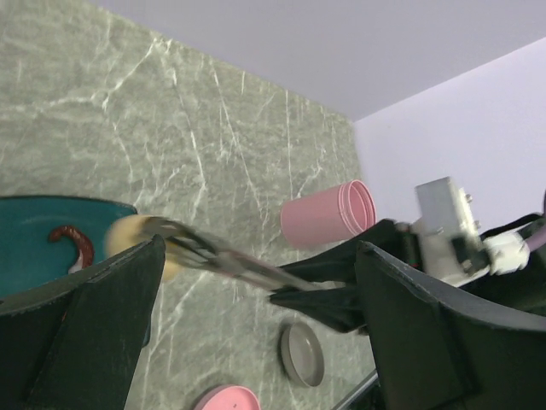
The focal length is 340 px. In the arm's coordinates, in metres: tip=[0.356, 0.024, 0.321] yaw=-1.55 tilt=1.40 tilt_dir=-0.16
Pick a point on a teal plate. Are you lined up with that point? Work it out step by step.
Teal plate: pixel (32, 260)
Spot straight below the gripper: (47, 309)
Error right in the image ≈ -0.028 m
Error up in the image ≈ 0.043 m
Image right, in the arm's axes = (cos(yaw), sin(yaw)) = (cos(-1.55), sin(-1.55)) = (0.021, -1.000)
Image up, in the arm's axes = (-sin(yaw), cos(yaw)) = (1.000, 0.021)
Move = error right · image right + error up · image up = -0.028 · (0.021, -1.000) + 0.043 · (1.000, 0.021) = (0.042, 0.029) m
Target = tip + move = (0.356, 0.024) + (0.042, 0.029) = (0.398, 0.053) m
Distance to move = √(0.042² + 0.029²) = 0.051 m
Lined up (within 0.02 m)? 0.051 ≥ 0.02, so no
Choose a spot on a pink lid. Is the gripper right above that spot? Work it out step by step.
Pink lid: pixel (224, 397)
Spot straight below the gripper: (47, 309)
Error right in the image ≈ 0.237 m
Error up in the image ≈ -0.088 m
Image right, in the arm's axes = (cos(yaw), sin(yaw)) = (cos(-1.55), sin(-1.55)) = (0.021, -1.000)
Image up, in the arm's axes = (-sin(yaw), cos(yaw)) = (1.000, 0.021)
Move = error right · image right + error up · image up = 0.237 · (0.021, -1.000) + (-0.088) · (1.000, 0.021) = (-0.083, -0.239) m
Target = tip + move = (0.356, 0.024) + (-0.083, -0.239) = (0.273, -0.215) m
Distance to move = √((-0.083)² + (-0.239)²) = 0.253 m
Lined up (within 0.02 m)? 0.253 ≥ 0.02, so no
